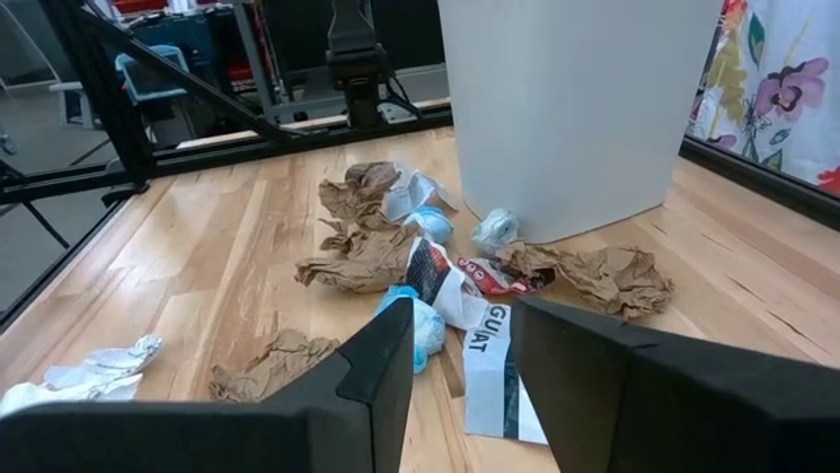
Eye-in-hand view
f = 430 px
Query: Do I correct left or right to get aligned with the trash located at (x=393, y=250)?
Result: left
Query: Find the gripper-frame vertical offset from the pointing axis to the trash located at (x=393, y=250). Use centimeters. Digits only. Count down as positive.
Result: 8.3
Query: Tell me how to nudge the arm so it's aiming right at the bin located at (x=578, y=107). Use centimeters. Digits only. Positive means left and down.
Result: [-10.9, -3.6]
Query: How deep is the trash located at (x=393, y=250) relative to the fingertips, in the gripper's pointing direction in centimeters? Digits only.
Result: 24.6
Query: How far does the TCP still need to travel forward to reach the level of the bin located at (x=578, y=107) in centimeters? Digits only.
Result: 24.4
